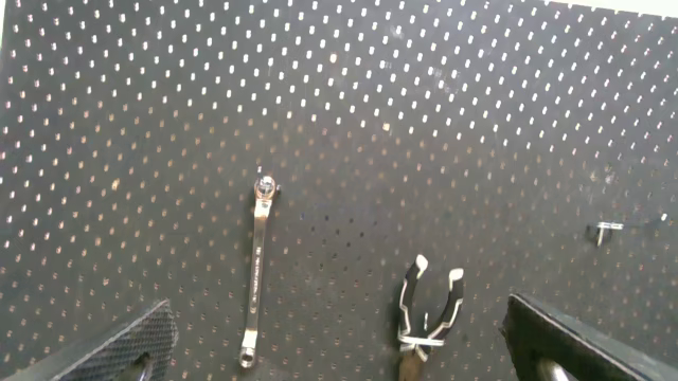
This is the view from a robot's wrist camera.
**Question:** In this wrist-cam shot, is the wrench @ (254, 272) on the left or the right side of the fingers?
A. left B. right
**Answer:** A

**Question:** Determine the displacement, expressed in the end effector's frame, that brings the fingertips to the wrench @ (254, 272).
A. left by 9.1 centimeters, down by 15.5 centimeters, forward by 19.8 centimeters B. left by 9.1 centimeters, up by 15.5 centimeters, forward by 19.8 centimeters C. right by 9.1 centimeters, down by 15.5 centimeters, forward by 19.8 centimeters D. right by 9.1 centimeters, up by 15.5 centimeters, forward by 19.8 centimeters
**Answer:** A

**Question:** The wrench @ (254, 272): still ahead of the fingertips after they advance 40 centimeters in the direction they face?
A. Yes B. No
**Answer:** B

